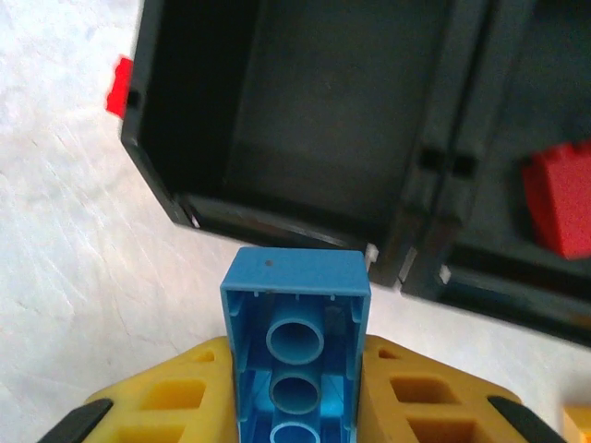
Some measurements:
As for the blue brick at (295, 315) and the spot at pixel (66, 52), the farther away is the spot at pixel (66, 52).
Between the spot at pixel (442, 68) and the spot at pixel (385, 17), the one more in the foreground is the spot at pixel (442, 68).
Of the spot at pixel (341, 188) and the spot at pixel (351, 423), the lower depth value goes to the spot at pixel (351, 423).
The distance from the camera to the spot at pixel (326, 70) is 19.5 centimetres.
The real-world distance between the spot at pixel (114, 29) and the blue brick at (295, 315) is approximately 23.9 centimetres.
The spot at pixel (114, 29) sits 23.2 centimetres from the camera.
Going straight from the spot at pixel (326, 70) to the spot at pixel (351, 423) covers 17.0 centimetres.
